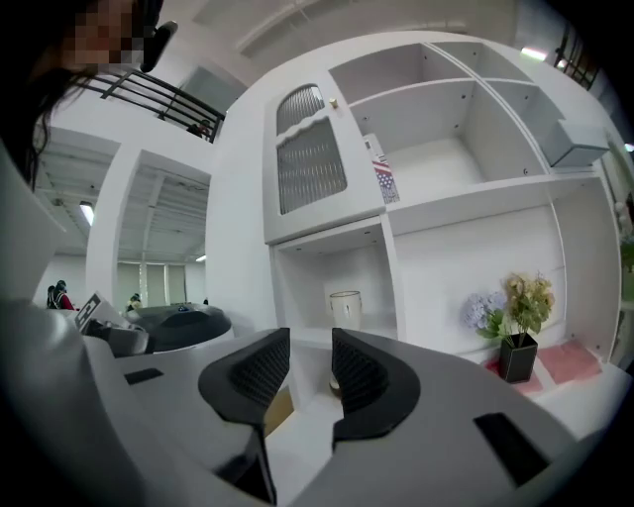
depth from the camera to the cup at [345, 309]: 33.7 cm
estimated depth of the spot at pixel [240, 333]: 85.1 cm
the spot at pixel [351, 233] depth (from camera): 31.5 cm
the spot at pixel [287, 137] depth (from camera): 38.7 cm
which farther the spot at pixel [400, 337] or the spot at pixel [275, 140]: The spot at pixel [275, 140]
